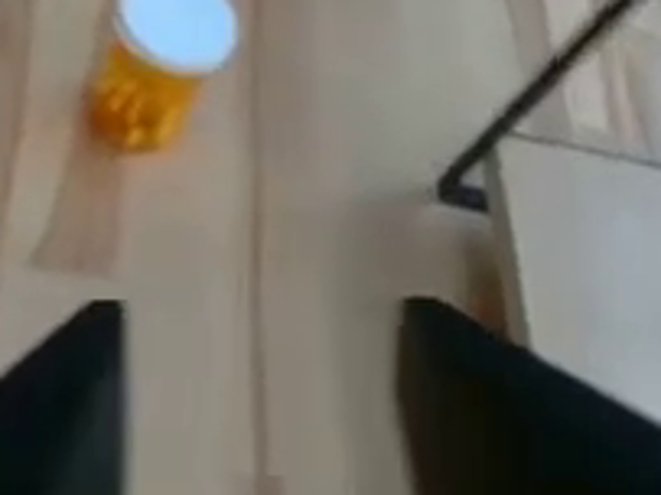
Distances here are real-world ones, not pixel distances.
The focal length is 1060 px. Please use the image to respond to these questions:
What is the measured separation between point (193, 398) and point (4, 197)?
0.339 ft

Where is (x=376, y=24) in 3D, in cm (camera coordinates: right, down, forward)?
(2.1, -10.9, 51.7)

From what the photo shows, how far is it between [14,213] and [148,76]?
0.072 meters

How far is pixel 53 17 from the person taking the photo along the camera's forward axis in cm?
43.7

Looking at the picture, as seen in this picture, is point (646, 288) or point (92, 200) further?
point (646, 288)

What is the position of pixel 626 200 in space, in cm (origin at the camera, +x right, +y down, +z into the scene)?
(12.1, -2.1, 46.0)

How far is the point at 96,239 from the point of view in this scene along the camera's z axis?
1.300 feet

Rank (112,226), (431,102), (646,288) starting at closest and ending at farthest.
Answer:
(112,226) → (646,288) → (431,102)

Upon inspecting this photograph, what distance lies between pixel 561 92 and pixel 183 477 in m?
0.291

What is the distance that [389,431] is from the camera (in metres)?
0.413

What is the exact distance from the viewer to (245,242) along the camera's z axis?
42.5cm

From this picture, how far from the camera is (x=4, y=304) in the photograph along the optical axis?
1.210 feet

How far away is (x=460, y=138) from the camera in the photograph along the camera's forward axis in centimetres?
50.3

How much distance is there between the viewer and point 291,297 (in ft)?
1.386

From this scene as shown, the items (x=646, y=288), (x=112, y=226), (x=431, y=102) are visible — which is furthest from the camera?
(x=431, y=102)

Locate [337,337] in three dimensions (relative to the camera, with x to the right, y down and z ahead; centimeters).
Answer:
(0.1, 3.4, 42.2)

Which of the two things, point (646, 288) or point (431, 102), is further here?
point (431, 102)

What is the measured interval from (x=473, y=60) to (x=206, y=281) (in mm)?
202

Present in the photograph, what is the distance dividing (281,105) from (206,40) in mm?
89

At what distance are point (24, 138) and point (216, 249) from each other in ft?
0.287

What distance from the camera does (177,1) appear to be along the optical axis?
38.3 cm

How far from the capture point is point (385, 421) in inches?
16.31
